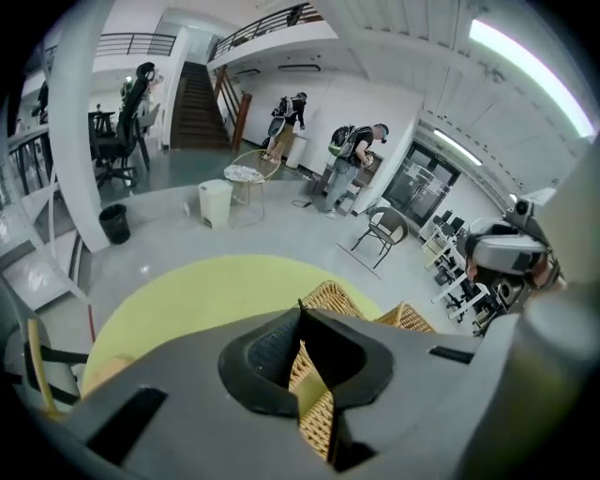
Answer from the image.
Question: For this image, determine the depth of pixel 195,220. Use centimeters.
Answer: about 125.4 cm

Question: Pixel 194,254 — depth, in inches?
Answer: about 39.9 in

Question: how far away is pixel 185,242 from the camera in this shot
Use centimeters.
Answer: about 104.5 cm

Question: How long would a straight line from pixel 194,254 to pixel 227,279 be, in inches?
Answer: about 42.1 in

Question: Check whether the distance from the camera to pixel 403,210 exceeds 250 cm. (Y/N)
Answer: Y

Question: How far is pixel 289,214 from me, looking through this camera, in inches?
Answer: about 79.5 in

